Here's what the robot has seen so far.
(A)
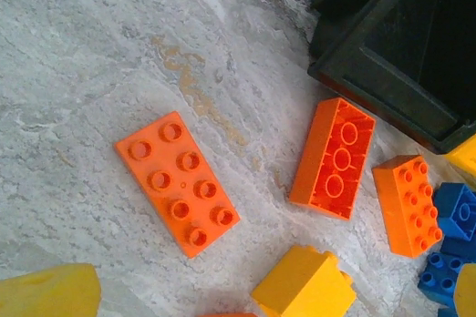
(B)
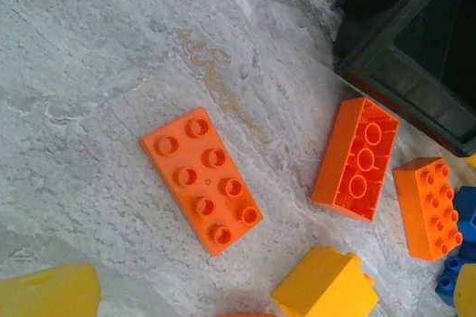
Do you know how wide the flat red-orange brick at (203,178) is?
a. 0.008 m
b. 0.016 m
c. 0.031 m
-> c. 0.031 m
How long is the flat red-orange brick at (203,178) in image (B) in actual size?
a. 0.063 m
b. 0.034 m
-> a. 0.063 m
